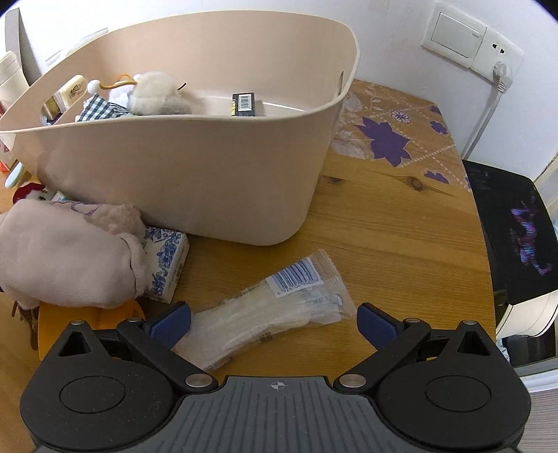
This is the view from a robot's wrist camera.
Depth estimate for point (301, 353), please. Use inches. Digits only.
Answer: 6.4
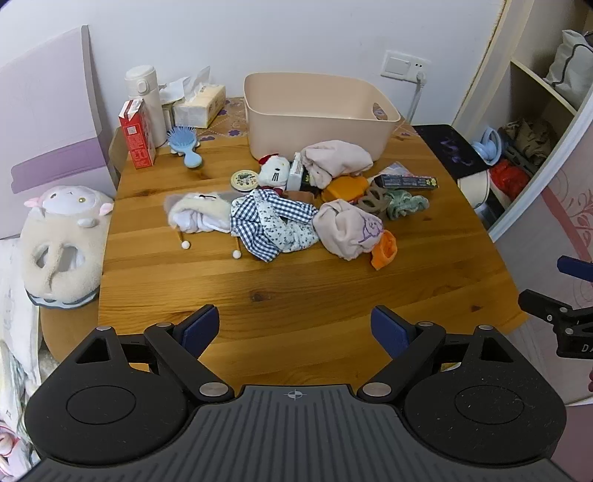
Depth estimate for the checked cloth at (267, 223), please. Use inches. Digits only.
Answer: 15.7
